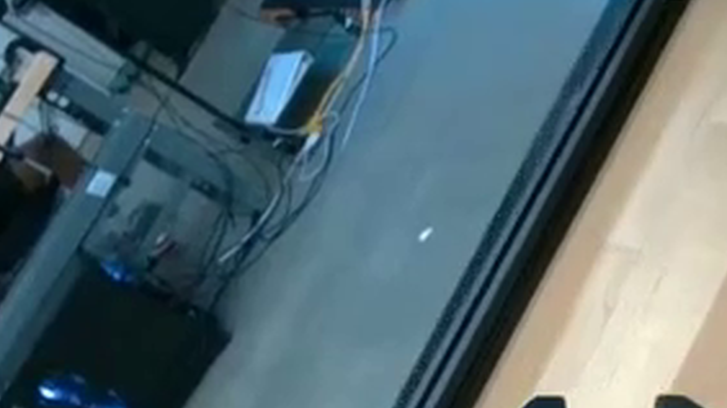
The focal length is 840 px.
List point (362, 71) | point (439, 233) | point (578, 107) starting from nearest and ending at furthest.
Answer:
point (578, 107)
point (439, 233)
point (362, 71)

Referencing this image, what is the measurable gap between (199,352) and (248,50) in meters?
1.593

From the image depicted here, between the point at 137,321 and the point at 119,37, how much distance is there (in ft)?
3.754

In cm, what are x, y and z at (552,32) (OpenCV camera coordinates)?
(52.9, -47.4, 231.5)

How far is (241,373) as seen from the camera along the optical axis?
8.767 feet

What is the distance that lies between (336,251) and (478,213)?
2.068ft

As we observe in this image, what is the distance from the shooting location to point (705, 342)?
0.968 ft

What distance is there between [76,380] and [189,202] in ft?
2.817

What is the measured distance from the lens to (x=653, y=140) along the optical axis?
0.379 metres

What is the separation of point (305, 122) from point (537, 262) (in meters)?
2.904

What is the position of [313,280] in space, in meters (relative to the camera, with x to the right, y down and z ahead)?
(-0.143, 0.237, 2.633)

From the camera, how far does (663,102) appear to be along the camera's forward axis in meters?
0.387

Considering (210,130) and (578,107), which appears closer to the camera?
(578,107)

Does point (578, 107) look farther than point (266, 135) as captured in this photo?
No

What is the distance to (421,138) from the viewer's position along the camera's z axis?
2586 millimetres

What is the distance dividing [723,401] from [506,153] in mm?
1929

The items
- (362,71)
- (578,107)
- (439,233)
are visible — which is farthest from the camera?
(362,71)

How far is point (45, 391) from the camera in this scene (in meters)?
2.524

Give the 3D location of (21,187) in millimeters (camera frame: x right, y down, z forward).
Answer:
(-1048, -40, 2890)

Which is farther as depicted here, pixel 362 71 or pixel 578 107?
pixel 362 71

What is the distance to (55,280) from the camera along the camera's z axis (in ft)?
8.711

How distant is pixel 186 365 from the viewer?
2.729 meters

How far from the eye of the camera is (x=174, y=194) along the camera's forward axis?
3.193m
